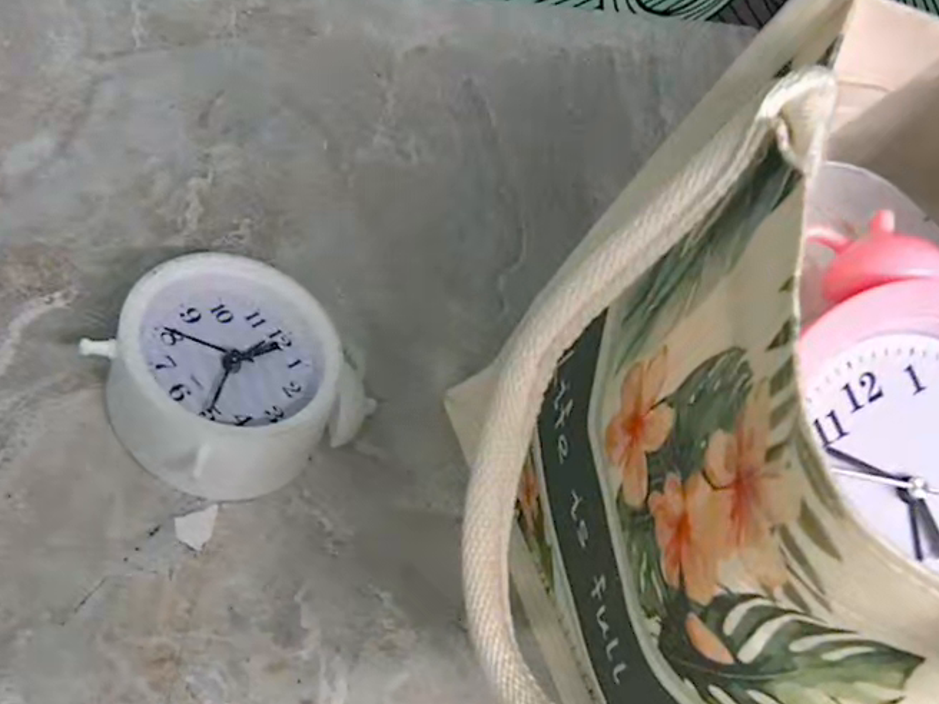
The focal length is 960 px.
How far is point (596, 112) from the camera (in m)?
0.635
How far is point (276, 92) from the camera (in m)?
0.508
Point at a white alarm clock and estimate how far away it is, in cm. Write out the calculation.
Pixel: (235, 389)
Edges: (123, 442), (320, 307)
Apparent size = sqrt((320 - 123)^2 + (442 - 307)^2) = 239 px
Actual size ≈ 9.3 cm
Depth = focal length * actual size / apparent size = 960 * 9.3 / 239 = 37.4 cm
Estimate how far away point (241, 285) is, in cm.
39.8
